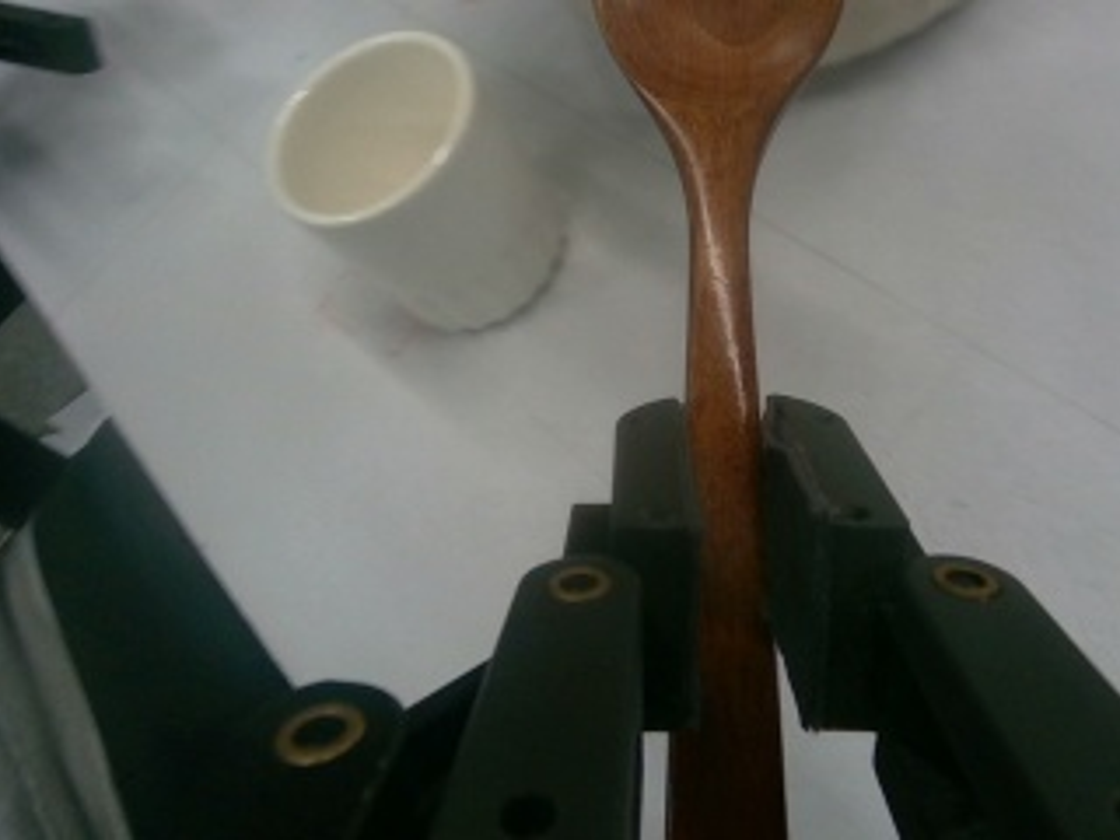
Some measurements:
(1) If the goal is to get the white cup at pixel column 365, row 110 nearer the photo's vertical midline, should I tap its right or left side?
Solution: left
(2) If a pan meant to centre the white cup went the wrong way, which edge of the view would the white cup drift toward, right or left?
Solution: left
